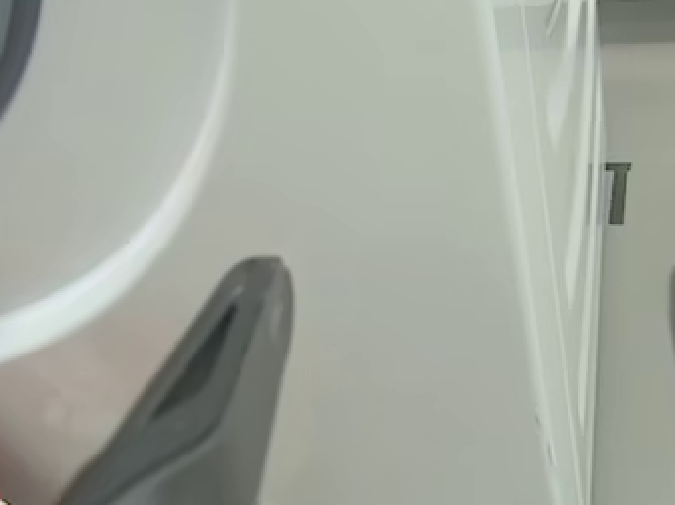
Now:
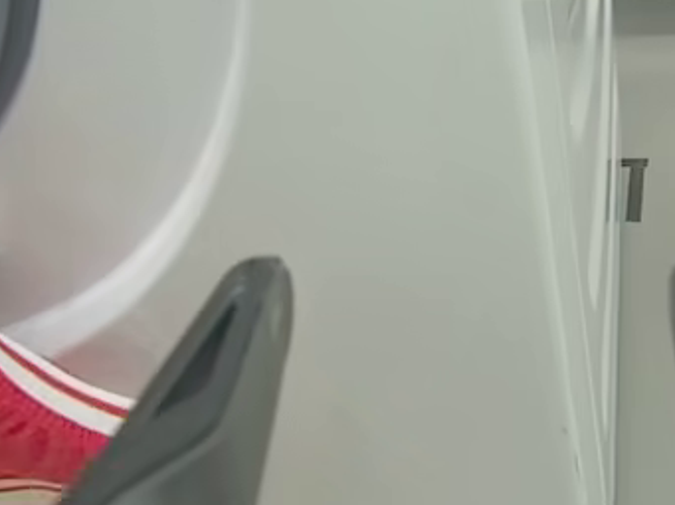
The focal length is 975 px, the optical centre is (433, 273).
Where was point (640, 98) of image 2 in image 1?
[625, 104]
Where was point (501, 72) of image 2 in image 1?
[475, 71]
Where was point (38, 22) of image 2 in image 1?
[39, 21]
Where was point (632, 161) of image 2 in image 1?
[615, 165]
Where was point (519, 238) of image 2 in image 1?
[493, 230]
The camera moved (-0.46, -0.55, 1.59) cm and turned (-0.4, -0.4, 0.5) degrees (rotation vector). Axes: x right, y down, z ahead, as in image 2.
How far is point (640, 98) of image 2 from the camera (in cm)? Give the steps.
Same point in image 1: (625, 104)
Lens distortion: small
Corrected for the turn = (625, 104) rotated by (0.4, 0.4, -0.5) degrees = (631, 95)
Disparity in x = 631 - 640 = -9 px, too small to triangulate
Depth by eye: about 84.2 cm
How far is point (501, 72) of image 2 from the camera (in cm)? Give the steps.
Same point in image 1: (475, 71)
Lens distortion: small
Corrected for the turn = (475, 71) rotated by (0.4, 0.4, -0.5) degrees = (480, 63)
Disparity in x = 480 - 501 = -21 px
Pixels from centre = 480 - 433 = 47 px
Depth = (focal length * move right - pixels from centre * move ahead) / disparity = (975 * (-0.46) - 47 * 1.59) / (-21) = (-448.5 - 74.73) / (-21) = -523.23 / (-21) = 24.9 cm
